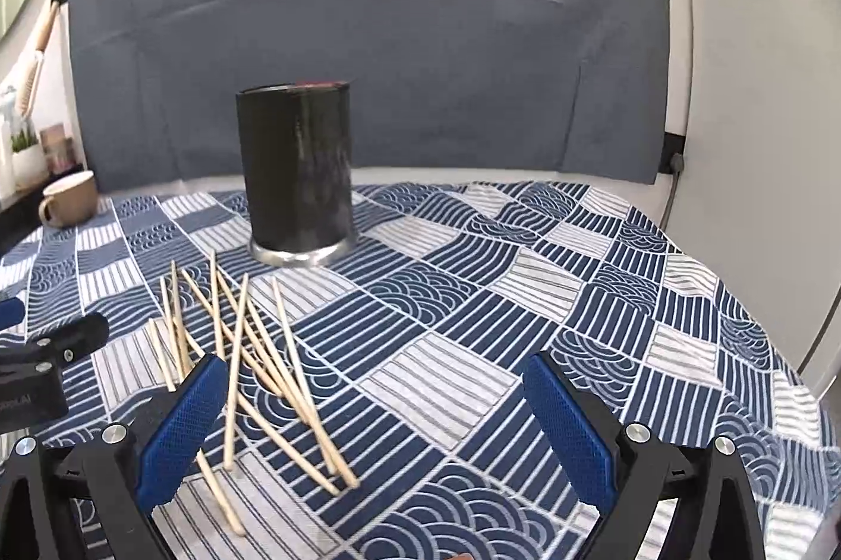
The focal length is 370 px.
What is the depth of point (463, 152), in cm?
56.6
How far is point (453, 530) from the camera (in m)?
0.127
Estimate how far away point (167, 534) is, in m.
0.114
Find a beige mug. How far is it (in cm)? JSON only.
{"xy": [69, 200], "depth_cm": 41.2}
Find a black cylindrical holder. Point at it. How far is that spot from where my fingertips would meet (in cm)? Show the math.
Where the fingertips would meet: at (374, 355), depth ~ 12.9 cm
Black cylindrical holder: at (294, 127), depth ~ 27.9 cm
Forward = object depth - fingertip depth = 27.9 - 12.9 = 15.0 cm
Right of the fingertips ~ -6.3 cm
Down from the fingertips ~ -13.9 cm
Distance = sqrt(forward**2 + right**2 + down**2) = sqrt(15.0**2 + (-6.3)**2 + (-13.9)**2) = 21.4 cm
